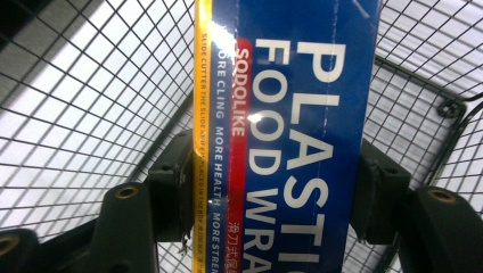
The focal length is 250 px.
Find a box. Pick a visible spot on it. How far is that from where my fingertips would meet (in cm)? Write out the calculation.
Where the fingertips would meet: pixel (260, 150), depth ≈ 11.2 cm
Box: pixel (284, 51), depth ≈ 6.2 cm
Forward = object depth - fingertip depth = 6.2 - 11.2 = -5.0 cm
Right of the fingertips ≈ 0.2 cm
Down from the fingertips ≈ -2.8 cm
Distance = sqrt(forward^2 + right^2 + down^2) = sqrt((-5.0)^2 + 0.2^2 + (-2.8)^2) = 5.7 cm
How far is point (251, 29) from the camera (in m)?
0.06
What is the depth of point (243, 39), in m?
0.06
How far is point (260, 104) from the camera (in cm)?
6.5
